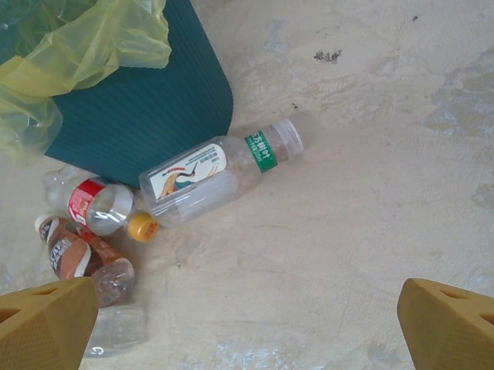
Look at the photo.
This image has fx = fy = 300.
Can you see if the white cap near (49, 215) is left of the fingertips? True or false?

true

Can you confirm the jaws are lined up with the green label to within 1.3 cm? True or false?

false

How far in front of the end effector tip, along its axis, is the green label? (in cm) Number only.

21.6

